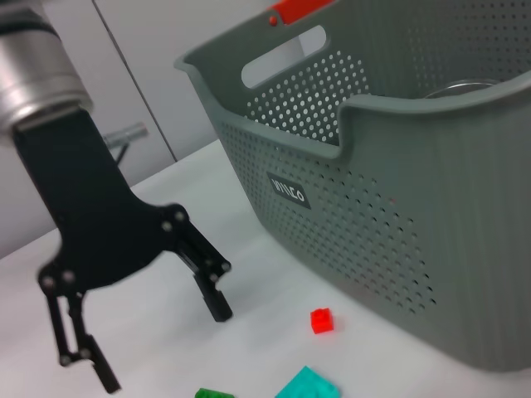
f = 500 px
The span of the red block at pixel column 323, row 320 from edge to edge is 1.7 cm.
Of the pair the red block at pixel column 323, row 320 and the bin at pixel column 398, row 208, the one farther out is the red block.
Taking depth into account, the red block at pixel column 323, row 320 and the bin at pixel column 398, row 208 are 15.2 cm apart.
